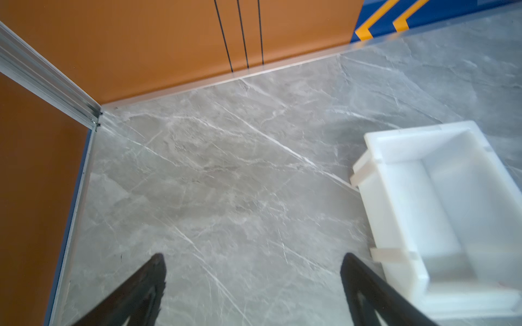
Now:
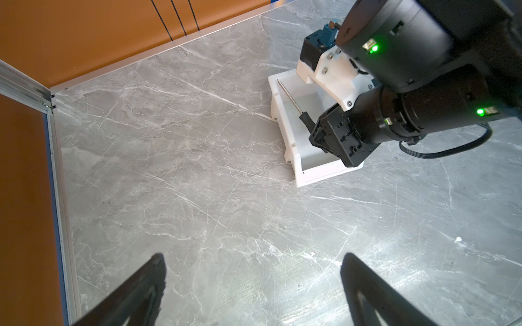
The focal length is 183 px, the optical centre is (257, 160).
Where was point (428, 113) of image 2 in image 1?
moved
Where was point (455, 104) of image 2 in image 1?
moved
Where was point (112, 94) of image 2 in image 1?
[158, 121]
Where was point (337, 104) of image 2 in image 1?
moved
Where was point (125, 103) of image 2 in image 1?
[170, 133]
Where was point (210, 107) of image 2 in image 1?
[266, 155]
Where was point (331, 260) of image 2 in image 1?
out of view
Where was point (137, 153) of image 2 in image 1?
[168, 197]
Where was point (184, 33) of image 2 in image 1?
[247, 65]
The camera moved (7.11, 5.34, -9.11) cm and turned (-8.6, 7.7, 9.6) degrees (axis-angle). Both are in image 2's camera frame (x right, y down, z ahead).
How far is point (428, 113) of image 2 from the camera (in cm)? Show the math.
Match in image 1: it moved, so can't triangulate
Depth by eye ≈ 15.0 cm
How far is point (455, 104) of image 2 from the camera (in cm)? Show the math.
Match in image 1: it moved, so can't triangulate
Depth by eye ≈ 13.4 cm
